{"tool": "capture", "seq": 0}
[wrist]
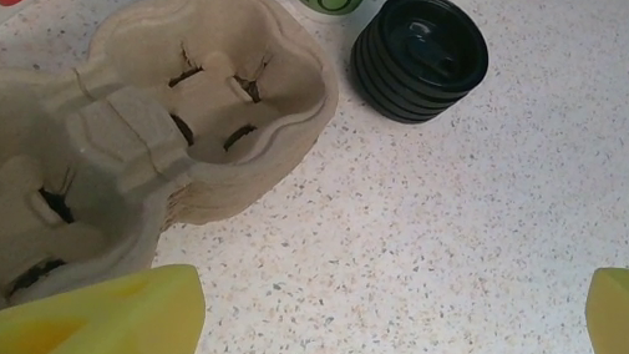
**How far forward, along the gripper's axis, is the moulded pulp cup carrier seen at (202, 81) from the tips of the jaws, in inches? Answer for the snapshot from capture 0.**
7.0

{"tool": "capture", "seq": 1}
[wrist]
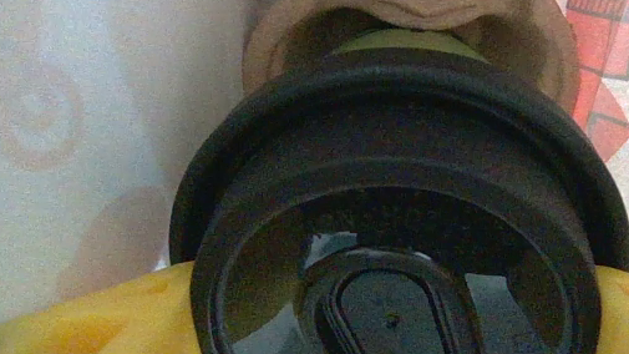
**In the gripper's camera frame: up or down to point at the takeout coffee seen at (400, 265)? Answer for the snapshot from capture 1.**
up

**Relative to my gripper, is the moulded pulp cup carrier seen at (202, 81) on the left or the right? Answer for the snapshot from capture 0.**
left

